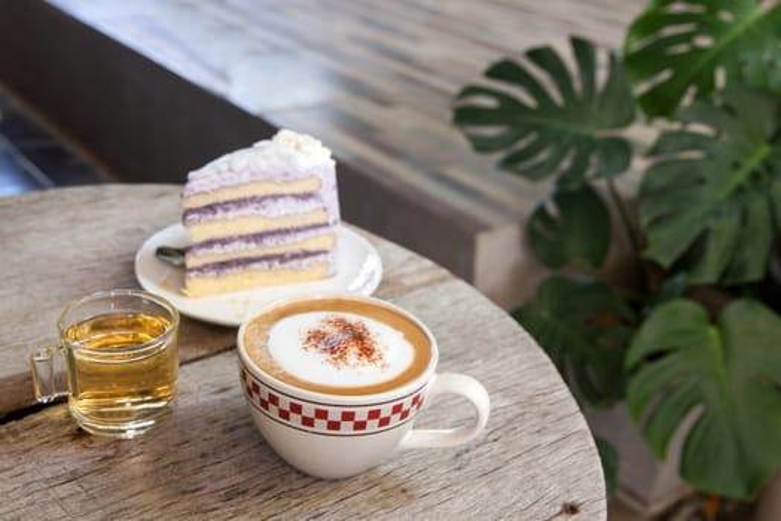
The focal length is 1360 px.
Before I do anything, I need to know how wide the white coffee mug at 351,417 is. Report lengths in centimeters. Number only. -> 9.0
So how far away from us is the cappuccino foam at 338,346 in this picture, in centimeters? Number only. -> 69.7
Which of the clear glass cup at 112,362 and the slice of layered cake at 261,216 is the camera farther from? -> slice of layered cake
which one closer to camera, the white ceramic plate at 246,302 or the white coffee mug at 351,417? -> white coffee mug
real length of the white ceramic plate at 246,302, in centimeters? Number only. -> 15.2
